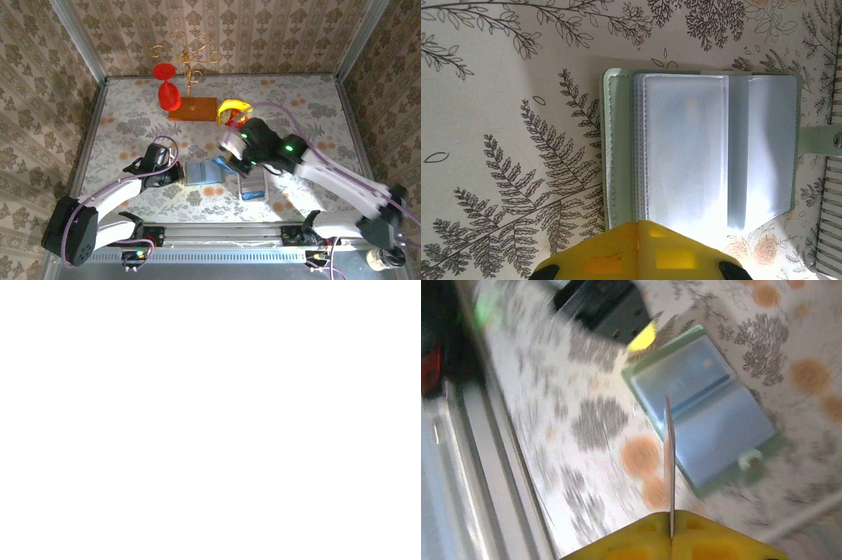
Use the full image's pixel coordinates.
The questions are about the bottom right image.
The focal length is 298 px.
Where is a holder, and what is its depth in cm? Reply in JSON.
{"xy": [703, 410], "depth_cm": 29.9}
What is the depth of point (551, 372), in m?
0.340
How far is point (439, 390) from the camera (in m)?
0.336
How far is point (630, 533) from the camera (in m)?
0.075
